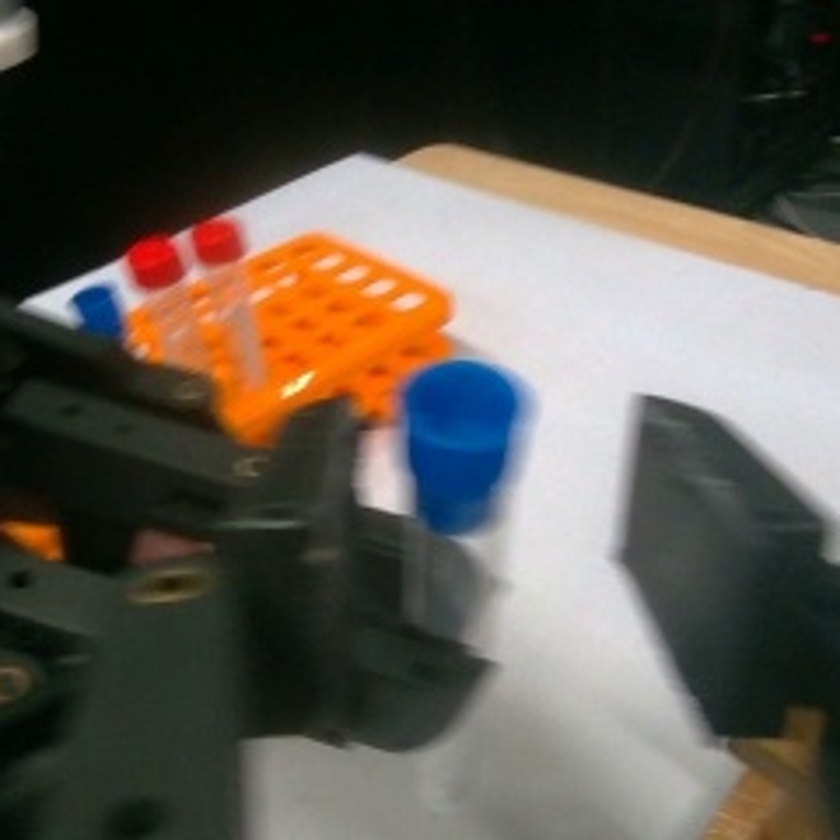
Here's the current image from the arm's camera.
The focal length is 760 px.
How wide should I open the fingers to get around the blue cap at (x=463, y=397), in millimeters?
13
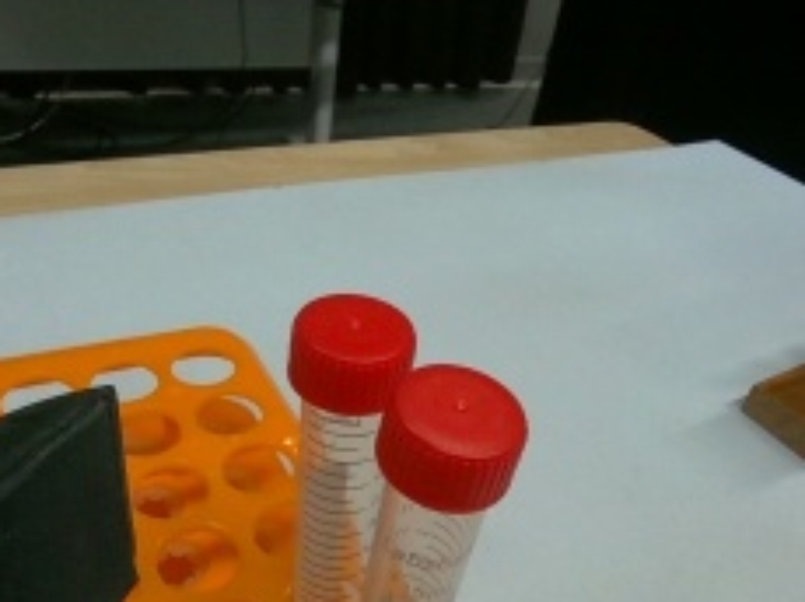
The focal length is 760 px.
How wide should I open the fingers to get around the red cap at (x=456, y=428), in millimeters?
20
